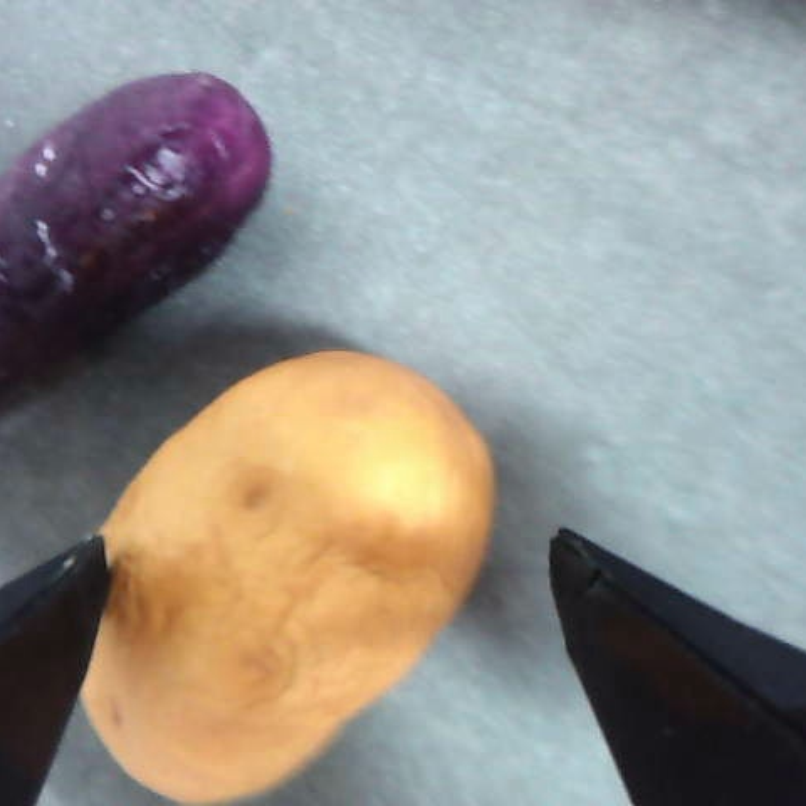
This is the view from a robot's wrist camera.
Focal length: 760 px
### L/R offset to the orange-brown potato at pixel <303, 553> from the tips? Report lengths in cm.
0.5 centimeters left

### How far is the dark purple eggplant at pixel <17, 271> beyond where the jaws currently end, along the gripper axis? Report lengths in cm.
5.3 centimeters

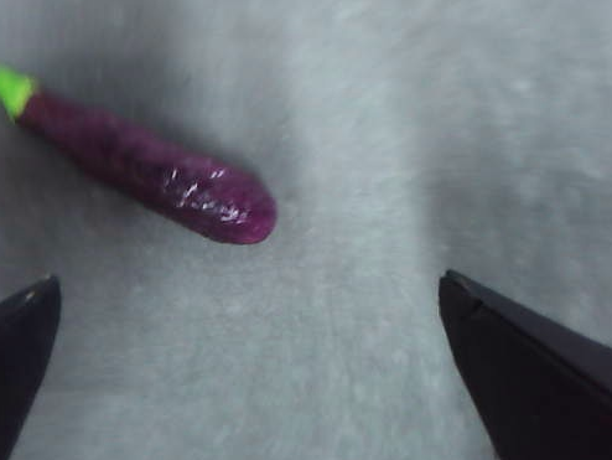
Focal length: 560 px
### L/R offset to the small dark purple eggplant at pixel <145, 165> from the tips? Report lengths in cm.
5.8 centimeters left

### How far is the small dark purple eggplant at pixel <145, 165> beyond where the jaws currently end, along the gripper axis? Report lengths in cm.
17.2 centimeters

